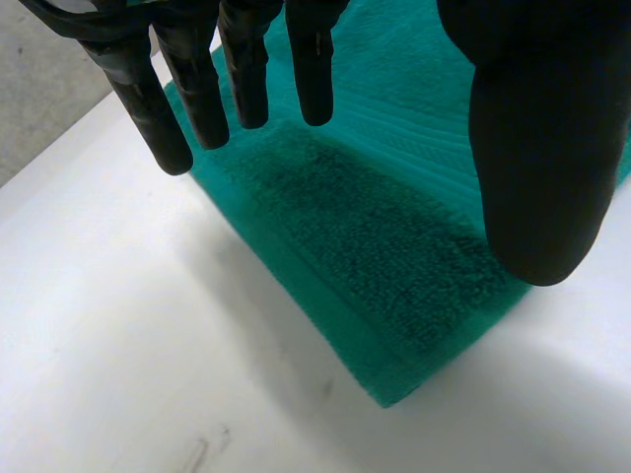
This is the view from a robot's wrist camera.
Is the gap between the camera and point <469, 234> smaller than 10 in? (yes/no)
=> Yes.
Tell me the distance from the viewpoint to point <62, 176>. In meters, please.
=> Roughly 0.403 m.
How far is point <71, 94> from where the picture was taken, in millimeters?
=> Somewhere near 542 mm.
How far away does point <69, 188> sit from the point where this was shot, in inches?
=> 14.5 in or so.
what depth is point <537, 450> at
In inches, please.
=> It's 4.1 in away.
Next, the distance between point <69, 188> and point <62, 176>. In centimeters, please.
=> It comes to 4.9 cm.
